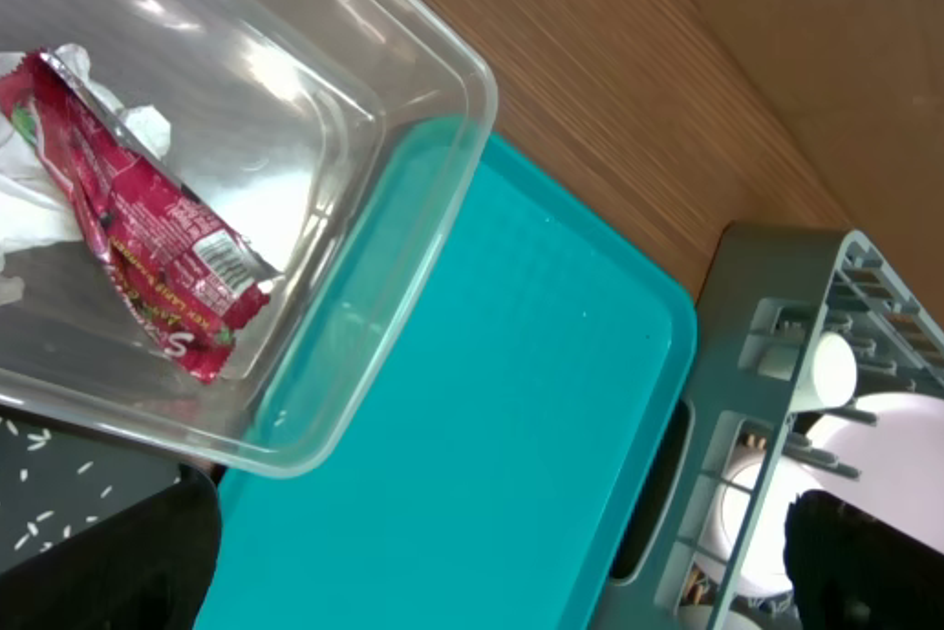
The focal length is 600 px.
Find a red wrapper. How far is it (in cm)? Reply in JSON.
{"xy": [180, 260], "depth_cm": 26.1}
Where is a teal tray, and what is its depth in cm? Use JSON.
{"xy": [449, 528], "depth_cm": 38.6}
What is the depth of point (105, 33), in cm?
25.5
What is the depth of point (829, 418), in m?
0.571
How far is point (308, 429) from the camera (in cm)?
23.6
